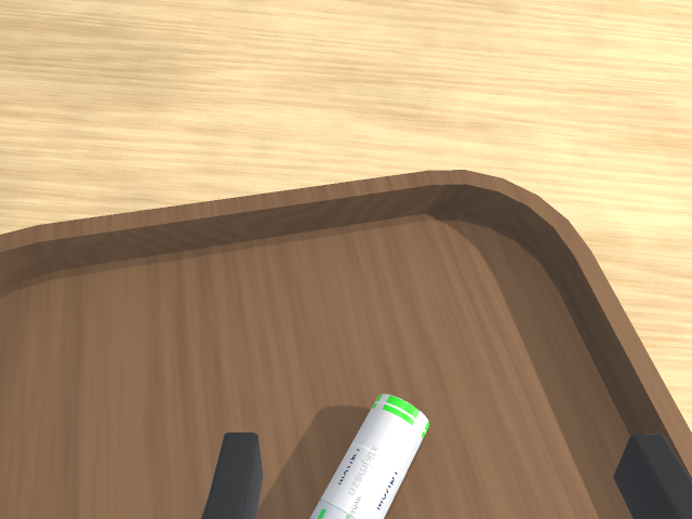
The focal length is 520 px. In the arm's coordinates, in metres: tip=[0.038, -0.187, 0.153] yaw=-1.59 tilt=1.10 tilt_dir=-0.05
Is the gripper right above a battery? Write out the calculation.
Battery: pixel (374, 462)
Where the gripper would land if it went straight down: (394, 499)
Error right in the picture ≈ -0.008 m
Error up in the picture ≈ 0.008 m
Picture right, in the arm's axes = (cos(yaw), sin(yaw)) = (cos(-1.59), sin(-1.59)) = (-0.019, -1.000)
Picture up, in the arm's axes = (-sin(yaw), cos(yaw)) = (1.000, -0.019)
Move = error right * picture right + error up * picture up = -0.008 * (-0.019, -1.000) + 0.008 * (1.000, -0.019) = (0.008, 0.008) m
Target = tip + move = (0.038, -0.187) + (0.008, 0.008) = (0.046, -0.179) m
Length of the move = sqrt(0.008^2 + 0.008^2) = 0.011 m
Lined up (within 0.02 m)? 0.011 < 0.02, so yes
